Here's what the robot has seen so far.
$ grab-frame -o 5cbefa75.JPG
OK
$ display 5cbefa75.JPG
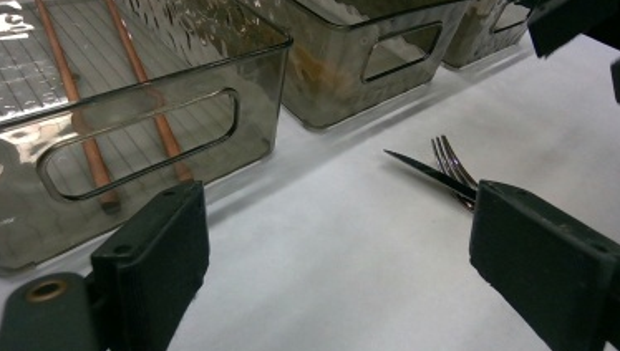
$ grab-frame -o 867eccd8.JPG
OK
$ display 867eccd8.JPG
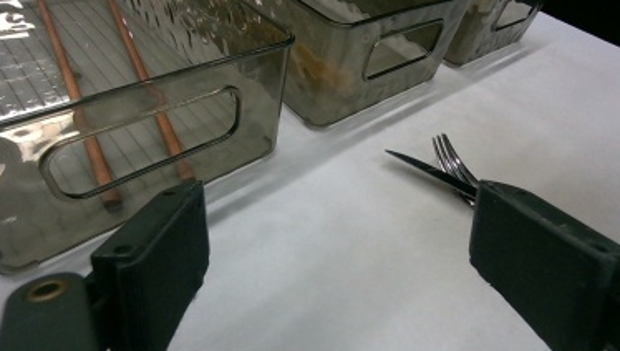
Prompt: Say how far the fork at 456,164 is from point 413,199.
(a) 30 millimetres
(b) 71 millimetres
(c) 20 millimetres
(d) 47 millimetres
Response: (d) 47 millimetres

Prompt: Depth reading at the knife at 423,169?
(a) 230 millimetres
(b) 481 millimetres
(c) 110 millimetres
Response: (a) 230 millimetres

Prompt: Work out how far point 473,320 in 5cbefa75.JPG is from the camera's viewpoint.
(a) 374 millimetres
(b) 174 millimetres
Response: (b) 174 millimetres

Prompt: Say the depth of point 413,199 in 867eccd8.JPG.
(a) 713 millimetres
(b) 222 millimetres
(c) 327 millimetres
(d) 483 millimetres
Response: (b) 222 millimetres

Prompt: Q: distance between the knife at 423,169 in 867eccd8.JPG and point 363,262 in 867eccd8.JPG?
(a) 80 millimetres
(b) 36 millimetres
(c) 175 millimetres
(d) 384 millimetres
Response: (a) 80 millimetres

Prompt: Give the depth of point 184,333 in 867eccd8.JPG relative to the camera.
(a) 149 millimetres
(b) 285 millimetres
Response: (a) 149 millimetres

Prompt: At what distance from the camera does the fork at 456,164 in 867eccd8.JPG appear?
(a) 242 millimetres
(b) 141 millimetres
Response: (a) 242 millimetres

